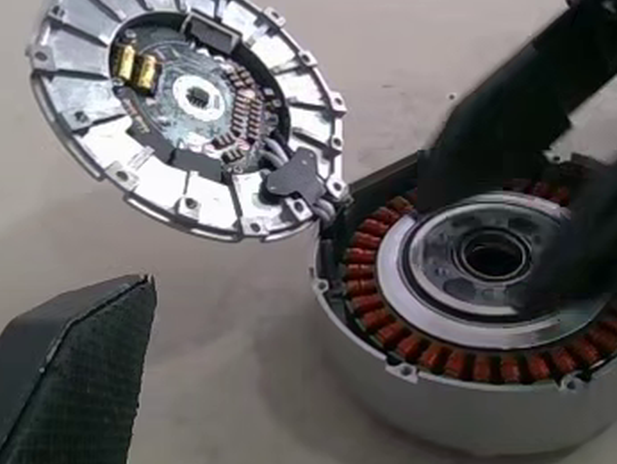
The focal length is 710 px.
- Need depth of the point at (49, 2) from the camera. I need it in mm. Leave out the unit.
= 167
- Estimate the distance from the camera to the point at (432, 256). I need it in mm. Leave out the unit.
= 182
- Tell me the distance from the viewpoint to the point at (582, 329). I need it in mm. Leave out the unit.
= 156
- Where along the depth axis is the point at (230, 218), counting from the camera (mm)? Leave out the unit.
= 173
